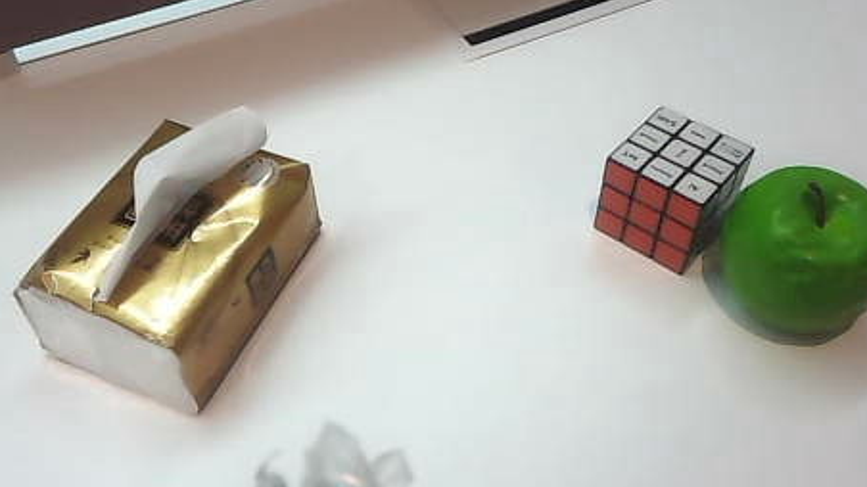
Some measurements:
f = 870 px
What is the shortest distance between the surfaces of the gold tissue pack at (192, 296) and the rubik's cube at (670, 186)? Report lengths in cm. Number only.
15.9
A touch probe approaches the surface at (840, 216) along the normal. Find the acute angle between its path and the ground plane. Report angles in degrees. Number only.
89
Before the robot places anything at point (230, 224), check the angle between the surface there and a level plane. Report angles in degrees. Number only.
9
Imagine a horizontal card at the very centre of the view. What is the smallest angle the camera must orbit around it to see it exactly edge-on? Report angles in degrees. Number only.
50
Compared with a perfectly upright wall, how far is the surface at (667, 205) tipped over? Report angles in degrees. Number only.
3
